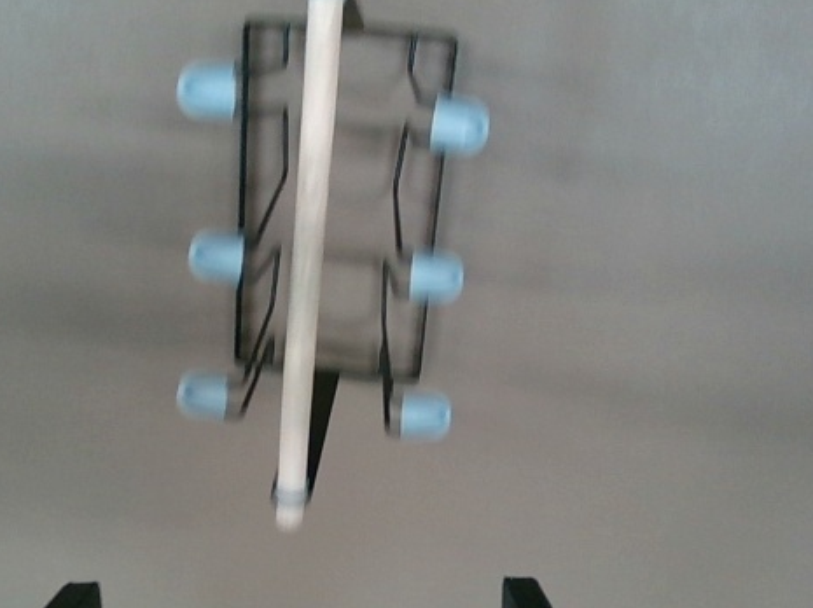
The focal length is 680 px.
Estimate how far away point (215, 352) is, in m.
0.489
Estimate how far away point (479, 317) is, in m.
0.467
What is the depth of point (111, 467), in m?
0.526
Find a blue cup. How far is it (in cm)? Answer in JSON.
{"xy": [208, 82], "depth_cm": 28.2}
